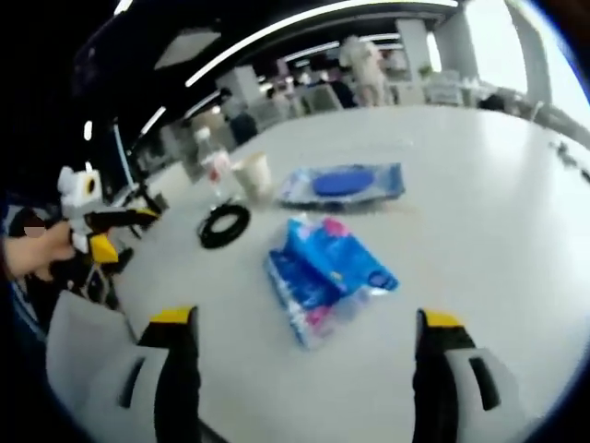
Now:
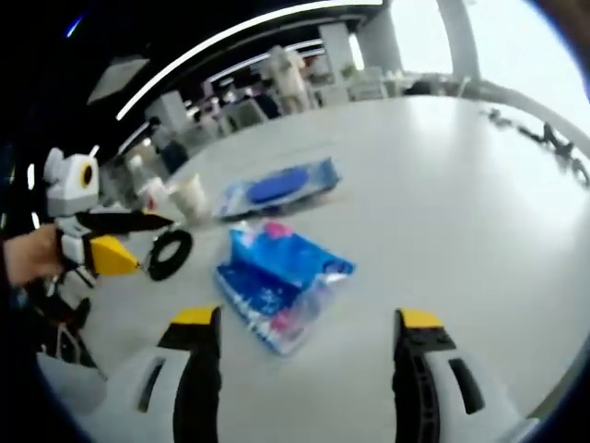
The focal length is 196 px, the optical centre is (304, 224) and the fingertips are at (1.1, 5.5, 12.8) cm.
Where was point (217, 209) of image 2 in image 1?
[279, 192]
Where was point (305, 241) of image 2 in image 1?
[359, 245]
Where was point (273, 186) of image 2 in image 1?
[338, 182]
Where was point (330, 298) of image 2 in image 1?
[367, 308]
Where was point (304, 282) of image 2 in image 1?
[349, 288]
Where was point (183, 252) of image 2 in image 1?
[239, 227]
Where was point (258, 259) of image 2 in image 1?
[310, 254]
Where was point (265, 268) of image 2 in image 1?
[316, 265]
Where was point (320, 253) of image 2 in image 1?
[370, 261]
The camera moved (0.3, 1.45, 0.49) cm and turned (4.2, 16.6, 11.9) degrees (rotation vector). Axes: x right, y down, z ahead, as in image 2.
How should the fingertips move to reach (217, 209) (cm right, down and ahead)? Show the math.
Same point in image 1: (279, 192)
Lens distortion: small
Without the rotation = (279, 192) rotated by (-4.2, -16.6, -11.9) degrees = (213, 217)
Parallax in y = 217 - 209 = 8 px, too small to triangulate
Estimated depth ~ 31.3 cm
Right of the camera ~ -15.0 cm
Down from the camera ~ -2.7 cm
From the fingertips = (right, down, depth) - fingertips = (-15.0, -2.7, 31.3) - (1.1, 5.5, 12.8) = (-16.1, -8.2, 18.5) cm
Is that point where the fingertips would close? no
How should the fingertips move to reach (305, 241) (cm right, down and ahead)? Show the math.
Same point in image 1: (359, 245)
Lens distortion: small
Without the rotation = (359, 245) rotated by (-4.2, -16.6, -11.9) degrees = (306, 253)
Parallax in y = 253 - 241 = 12 px
Pixels from centre = 253 - 224 = 29 px
Depth = (focal length * move down - pixels from centre * move ahead) / parallax = (196 * 1.45 - 29 * 0.49) / 12 = (284.2 - 14.21) / 12 = 269.99 / 12 = 22.5 cm
Right of the camera = (x - centre x) * depth / focal length = (305 - 304) * 22.5 / 196 = 0.1 cm
Down from the camera = (y - centre y) * depth / focal length = (241 - 224) * 22.5 / 196 = 2.0 cm
From the fingertips = (right, down, depth) - fingertips = (0.1, 2.0, 22.5) - (1.1, 5.5, 12.8) = (-1.0, -3.5, 9.7) cm
Is that point where the fingertips would close? no
